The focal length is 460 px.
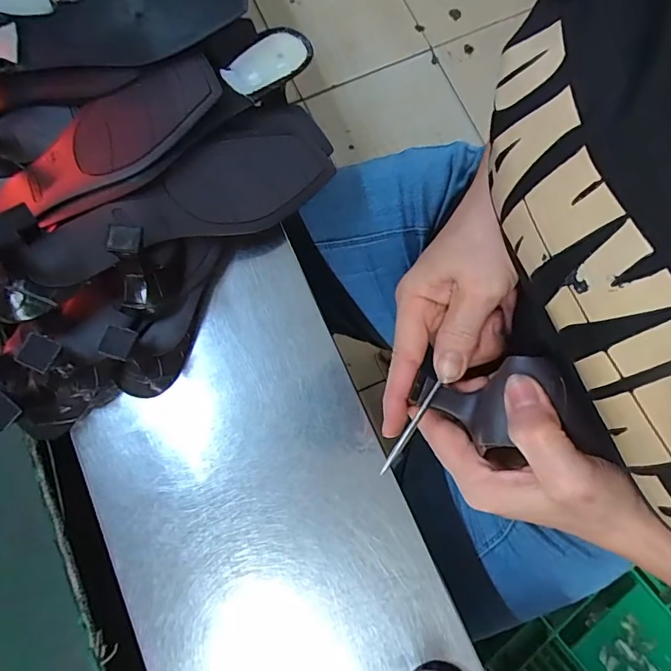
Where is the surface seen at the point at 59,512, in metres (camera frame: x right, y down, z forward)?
(-0.203, 0.130, 0.340)

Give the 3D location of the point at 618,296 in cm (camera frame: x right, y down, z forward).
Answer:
(10.3, -1.4, 16.9)

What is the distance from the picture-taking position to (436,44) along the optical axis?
1348 millimetres

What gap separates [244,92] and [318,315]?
0.18 meters

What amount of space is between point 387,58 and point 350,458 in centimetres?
135.9

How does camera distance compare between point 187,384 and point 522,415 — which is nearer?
point 522,415

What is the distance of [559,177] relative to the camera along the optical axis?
0.573ft

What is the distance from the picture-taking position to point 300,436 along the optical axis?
1.068 ft

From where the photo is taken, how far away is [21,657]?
32.3 centimetres

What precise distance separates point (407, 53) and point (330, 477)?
4.593 ft

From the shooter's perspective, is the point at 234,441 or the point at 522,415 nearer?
the point at 522,415

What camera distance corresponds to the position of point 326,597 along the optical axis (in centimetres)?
30.1

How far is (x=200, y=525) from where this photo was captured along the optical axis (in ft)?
1.03

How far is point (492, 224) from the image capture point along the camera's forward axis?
9.96 inches

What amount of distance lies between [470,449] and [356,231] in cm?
22.6

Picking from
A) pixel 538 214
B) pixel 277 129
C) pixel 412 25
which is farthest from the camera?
pixel 412 25

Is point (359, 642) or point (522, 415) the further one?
point (359, 642)

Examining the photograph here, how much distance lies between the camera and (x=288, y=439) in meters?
0.33

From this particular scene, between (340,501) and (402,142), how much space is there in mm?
1227

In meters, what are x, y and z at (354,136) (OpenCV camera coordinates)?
(0.053, -0.555, 1.292)

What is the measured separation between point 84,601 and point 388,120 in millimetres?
1311

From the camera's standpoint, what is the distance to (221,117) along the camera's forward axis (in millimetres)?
341

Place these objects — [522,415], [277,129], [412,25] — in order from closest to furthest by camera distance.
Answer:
[522,415], [277,129], [412,25]
